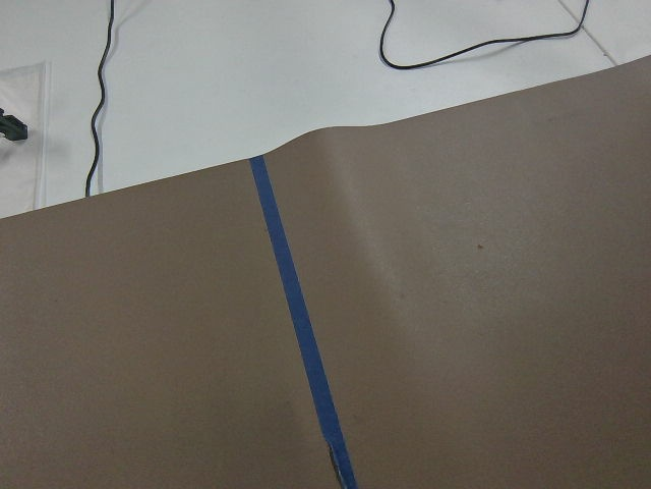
From the viewpoint of this photo, the spot at (227, 245) is 12.2in away.
The spot at (550, 256) has a depth from the camera of 11.6in.
Straight-line distance, the spot at (483, 376) to the spot at (247, 142): 13.4in.
The spot at (292, 455) sits 9.7in from the camera.
The z-distance from the camera to the spot at (355, 41) is 22.2in.
